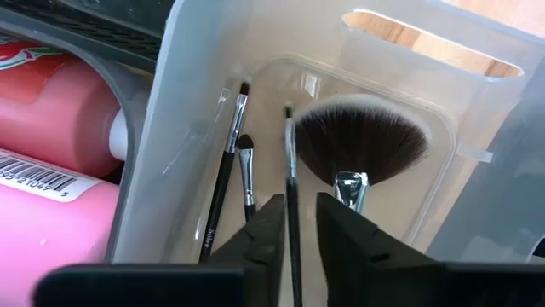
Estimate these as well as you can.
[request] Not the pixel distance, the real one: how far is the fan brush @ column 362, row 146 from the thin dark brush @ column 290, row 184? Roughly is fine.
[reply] approx 4 centimeters
